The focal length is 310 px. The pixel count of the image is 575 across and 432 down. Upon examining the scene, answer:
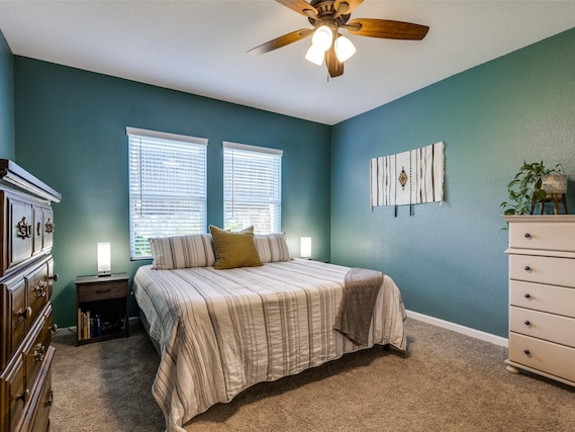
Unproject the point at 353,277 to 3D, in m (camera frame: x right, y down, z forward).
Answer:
(0.54, 0.50, 2.50)

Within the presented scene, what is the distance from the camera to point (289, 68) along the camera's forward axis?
122 inches

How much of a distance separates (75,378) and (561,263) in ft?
11.4

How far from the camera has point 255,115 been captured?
168 inches

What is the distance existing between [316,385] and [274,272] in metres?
1.05

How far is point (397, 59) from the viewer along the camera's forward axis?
2863 millimetres

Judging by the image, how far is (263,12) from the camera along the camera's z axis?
225 centimetres

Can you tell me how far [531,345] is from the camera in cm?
218

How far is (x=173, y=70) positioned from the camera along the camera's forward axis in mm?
3196

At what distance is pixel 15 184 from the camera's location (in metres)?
0.92

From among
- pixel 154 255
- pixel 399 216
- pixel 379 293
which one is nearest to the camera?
pixel 379 293

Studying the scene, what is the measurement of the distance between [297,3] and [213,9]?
77 centimetres

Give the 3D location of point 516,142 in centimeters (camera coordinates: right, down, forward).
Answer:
(207, -66, 273)

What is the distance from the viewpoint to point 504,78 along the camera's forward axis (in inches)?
110

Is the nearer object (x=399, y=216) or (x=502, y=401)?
(x=502, y=401)

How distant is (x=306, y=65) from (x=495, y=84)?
180cm

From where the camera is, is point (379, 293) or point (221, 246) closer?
point (379, 293)

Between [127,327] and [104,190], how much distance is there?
143 cm

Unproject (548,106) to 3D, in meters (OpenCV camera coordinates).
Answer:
(2.18, -0.91, 2.53)

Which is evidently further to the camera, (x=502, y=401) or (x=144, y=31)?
(x=144, y=31)

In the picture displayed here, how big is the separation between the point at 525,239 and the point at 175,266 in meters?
3.04

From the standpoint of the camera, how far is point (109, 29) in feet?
8.28

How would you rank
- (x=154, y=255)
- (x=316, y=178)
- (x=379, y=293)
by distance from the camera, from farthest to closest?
1. (x=316, y=178)
2. (x=154, y=255)
3. (x=379, y=293)
